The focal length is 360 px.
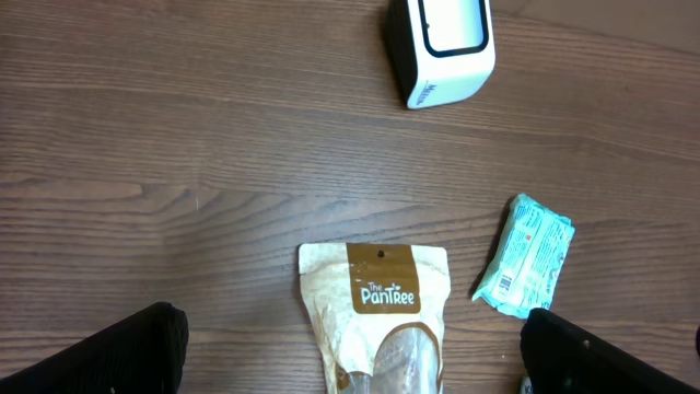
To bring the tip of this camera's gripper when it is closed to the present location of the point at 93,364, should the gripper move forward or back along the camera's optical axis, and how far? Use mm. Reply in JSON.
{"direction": "back", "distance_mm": 30}

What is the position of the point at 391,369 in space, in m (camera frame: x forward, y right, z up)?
(0.315, 0.035, -0.152)

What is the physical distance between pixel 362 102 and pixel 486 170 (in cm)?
15.8

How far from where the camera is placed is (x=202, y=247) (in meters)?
0.316

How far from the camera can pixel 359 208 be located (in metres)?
0.357

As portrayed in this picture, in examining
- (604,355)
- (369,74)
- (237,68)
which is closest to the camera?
(604,355)

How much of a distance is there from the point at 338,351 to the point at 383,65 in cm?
29.4

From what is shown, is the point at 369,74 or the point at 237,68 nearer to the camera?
the point at 237,68

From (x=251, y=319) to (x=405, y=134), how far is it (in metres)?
0.240

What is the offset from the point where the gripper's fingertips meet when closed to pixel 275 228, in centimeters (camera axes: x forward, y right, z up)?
(23.8, -7.1, 0.6)

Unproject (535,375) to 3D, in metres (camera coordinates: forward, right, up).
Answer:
(0.089, 0.047, -0.045)

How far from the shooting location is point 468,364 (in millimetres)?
355

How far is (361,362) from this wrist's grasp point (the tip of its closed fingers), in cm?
21.5

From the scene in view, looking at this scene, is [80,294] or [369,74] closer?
[80,294]

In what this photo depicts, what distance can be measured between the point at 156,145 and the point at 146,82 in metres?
0.062

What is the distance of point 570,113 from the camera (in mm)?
444

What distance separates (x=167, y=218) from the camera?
1.027 ft

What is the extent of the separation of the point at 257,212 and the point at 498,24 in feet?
1.220

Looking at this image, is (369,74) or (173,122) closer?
(173,122)

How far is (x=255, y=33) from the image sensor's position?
0.363 metres

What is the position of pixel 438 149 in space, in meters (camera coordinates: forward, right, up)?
(0.390, 0.095, 0.054)

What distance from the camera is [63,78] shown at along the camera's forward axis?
0.313m

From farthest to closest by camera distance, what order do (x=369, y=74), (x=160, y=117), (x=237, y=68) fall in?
(x=369, y=74) → (x=237, y=68) → (x=160, y=117)

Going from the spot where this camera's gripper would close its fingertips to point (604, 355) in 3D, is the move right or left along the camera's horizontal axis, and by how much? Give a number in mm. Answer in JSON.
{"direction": "right", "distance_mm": 50}

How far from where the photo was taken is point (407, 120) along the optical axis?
387mm

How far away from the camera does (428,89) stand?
0.348m

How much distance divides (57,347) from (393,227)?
0.301 meters
